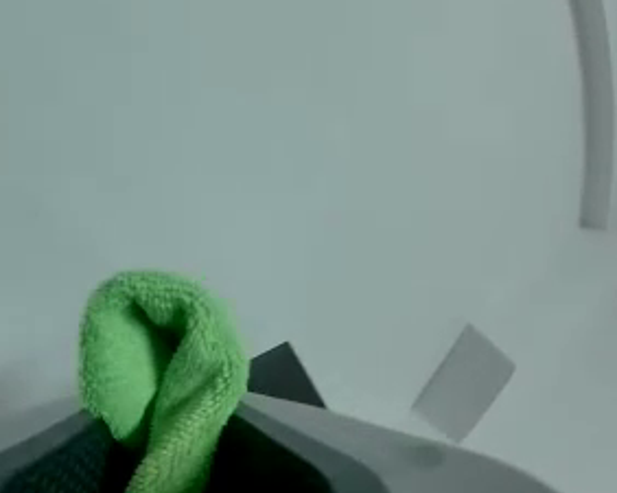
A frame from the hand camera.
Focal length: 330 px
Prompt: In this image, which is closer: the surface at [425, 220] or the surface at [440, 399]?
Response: The surface at [425, 220].

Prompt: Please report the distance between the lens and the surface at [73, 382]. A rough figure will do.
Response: Around 15 inches.

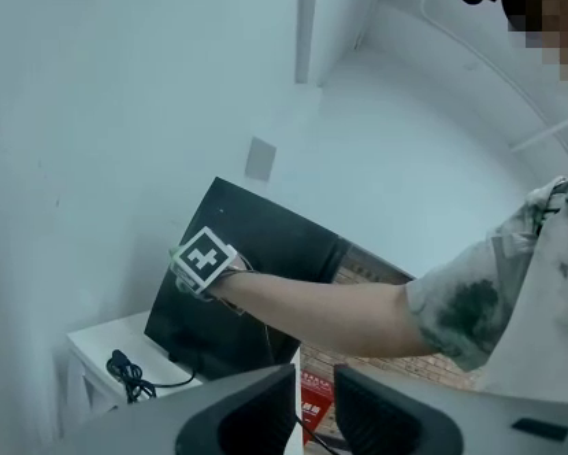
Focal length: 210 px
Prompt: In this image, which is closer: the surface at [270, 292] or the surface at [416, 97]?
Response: The surface at [270, 292].

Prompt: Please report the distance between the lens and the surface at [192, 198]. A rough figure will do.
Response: Around 34 inches.

